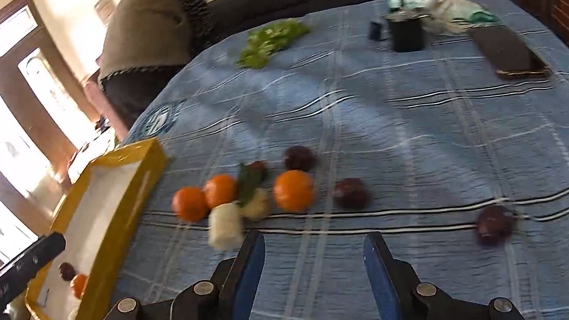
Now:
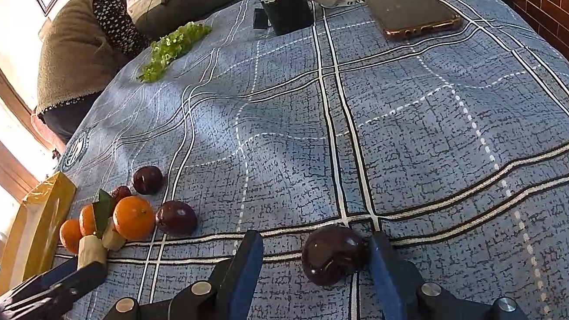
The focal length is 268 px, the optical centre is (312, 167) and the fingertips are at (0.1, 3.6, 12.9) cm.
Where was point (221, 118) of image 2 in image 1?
[380, 115]
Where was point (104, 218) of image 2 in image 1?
[251, 188]
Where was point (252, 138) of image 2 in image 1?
[418, 137]
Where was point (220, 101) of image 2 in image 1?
[370, 101]
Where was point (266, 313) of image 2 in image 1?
[446, 266]
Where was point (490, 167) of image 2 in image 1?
out of view
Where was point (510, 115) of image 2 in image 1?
out of view
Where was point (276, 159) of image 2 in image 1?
[443, 155]
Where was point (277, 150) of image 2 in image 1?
[443, 149]
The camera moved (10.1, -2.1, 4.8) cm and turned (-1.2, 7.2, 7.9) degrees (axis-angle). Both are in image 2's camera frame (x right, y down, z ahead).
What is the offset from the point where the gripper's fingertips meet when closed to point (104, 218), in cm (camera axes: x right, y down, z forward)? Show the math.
In image 1: (251, 188)
Lens distortion: too large to triangulate
Depth: about 18.1 cm
Right of the camera: about -18.4 cm
Down from the camera: about 4.5 cm
From the fingertips = (right, down, depth) - fingertips = (-18.4, 4.5, 18.1) - (0.1, 3.6, 12.9) = (-18.5, 0.9, 5.2) cm
Would closing now pinch that exact spot? no
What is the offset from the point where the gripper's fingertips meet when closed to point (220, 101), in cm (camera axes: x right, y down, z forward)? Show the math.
In image 1: (370, 101)
Lens distortion: too large to triangulate
Depth: about 22.5 cm
Right of the camera: about -8.3 cm
Down from the camera: about -5.9 cm
From the fingertips = (right, down, depth) - fingertips = (-8.3, -5.9, 22.5) - (0.1, 3.6, 12.9) = (-8.4, -9.5, 9.6) cm
Would closing now pinch that exact spot? no
